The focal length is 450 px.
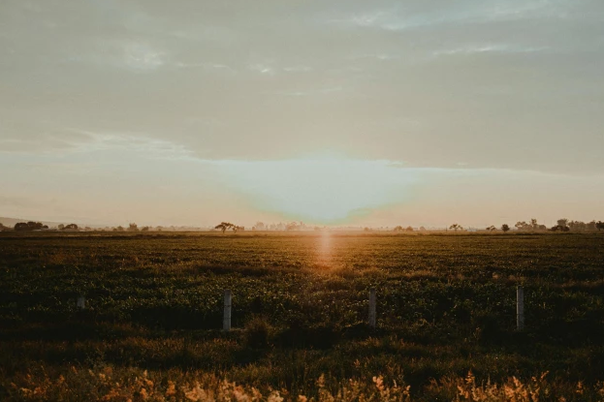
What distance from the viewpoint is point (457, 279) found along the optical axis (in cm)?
2317

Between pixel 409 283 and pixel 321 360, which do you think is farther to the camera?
pixel 409 283

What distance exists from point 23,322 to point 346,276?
14963mm

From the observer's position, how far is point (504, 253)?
4399 cm

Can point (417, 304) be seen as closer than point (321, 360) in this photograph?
No

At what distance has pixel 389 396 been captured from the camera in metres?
5.61

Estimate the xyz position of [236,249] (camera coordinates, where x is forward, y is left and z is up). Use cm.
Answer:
(5390, 782, -590)

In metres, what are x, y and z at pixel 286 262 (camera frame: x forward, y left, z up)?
(34.23, 1.15, -4.81)

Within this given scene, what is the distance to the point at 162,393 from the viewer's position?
19.2ft

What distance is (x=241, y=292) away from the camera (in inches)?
752

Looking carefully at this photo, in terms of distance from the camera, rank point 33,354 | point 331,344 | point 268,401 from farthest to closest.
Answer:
point 331,344, point 33,354, point 268,401

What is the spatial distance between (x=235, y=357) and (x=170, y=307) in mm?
6955

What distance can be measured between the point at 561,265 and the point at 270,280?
2180cm

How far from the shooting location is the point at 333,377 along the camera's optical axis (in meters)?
7.94

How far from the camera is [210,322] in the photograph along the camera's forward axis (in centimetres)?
1516

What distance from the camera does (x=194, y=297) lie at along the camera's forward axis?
706 inches

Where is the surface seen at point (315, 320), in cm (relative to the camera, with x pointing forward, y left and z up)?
(1419, -45, -384)

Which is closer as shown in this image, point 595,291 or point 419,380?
point 419,380

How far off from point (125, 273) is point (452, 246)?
43613mm

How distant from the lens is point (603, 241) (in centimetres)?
6774

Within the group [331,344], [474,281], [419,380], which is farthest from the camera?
[474,281]

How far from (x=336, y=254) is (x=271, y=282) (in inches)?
917

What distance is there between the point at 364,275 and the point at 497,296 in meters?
8.73
